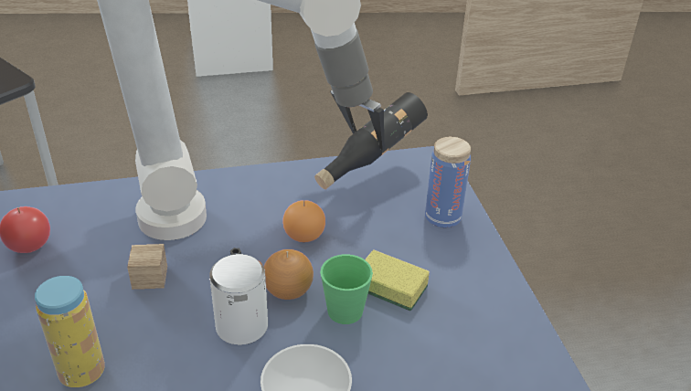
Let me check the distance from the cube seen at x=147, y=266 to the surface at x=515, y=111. 2.060 m.
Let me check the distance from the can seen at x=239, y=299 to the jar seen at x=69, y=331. 0.212 m.
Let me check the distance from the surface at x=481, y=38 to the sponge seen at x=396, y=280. 1.913 m.
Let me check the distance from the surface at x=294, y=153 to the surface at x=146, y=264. 1.536 m.
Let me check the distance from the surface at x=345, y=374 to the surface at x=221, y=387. 0.164 m.
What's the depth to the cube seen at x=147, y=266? 1.087 m.
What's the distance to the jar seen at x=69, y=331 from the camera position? 0.901 m.
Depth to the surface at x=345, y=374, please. 0.967 m.
